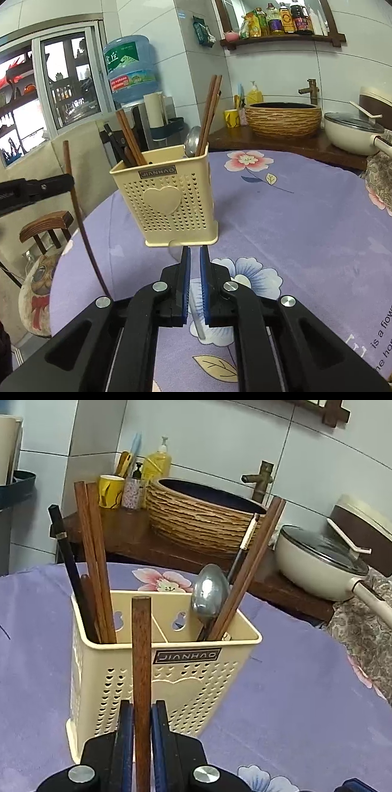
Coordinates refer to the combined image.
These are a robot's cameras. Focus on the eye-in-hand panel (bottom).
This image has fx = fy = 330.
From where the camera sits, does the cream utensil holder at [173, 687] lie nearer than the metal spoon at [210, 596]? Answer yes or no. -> Yes
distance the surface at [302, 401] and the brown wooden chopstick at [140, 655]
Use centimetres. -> My estimate is 114.7 centimetres.
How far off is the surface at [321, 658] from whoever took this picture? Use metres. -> About 0.561 metres from the camera.
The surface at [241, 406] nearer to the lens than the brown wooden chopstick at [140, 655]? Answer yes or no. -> No
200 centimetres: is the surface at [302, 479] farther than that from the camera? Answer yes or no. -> No
